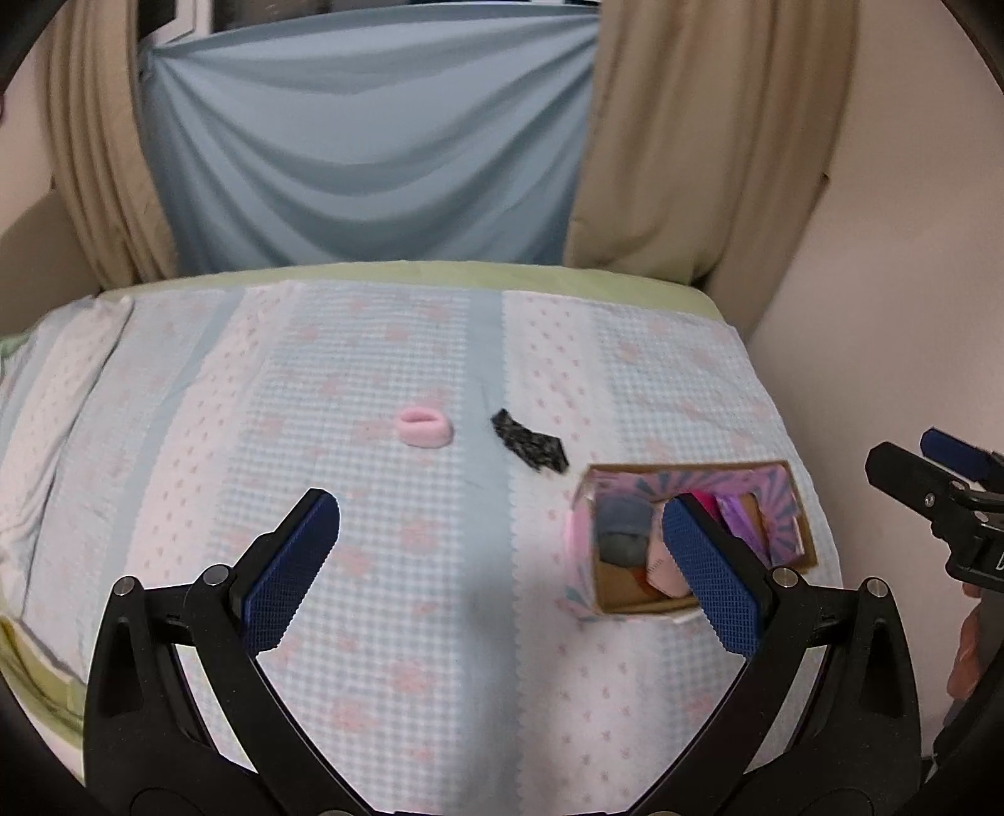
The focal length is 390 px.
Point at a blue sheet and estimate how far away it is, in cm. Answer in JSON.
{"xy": [364, 145], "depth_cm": 74.6}
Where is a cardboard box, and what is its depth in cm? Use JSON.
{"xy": [788, 487], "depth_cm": 40.2}
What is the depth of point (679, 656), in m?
0.358
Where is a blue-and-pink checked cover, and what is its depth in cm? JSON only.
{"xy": [377, 352], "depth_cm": 66.7}
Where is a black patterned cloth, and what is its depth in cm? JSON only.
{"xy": [531, 441], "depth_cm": 53.8}
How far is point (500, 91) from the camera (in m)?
0.683
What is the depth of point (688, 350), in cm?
73.6
